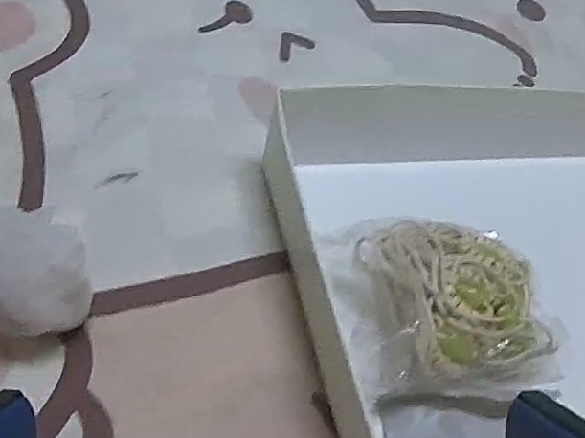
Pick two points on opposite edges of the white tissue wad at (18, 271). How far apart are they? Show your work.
True span ≈ 5.4 cm
Edge pixels: (7, 206), (30, 338)
Span in pixels = sqrt((30 - 7)^2 + (338 - 206)^2) = 134 px
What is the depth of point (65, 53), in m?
0.40
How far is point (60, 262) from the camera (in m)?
0.27
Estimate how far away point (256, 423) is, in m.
0.29
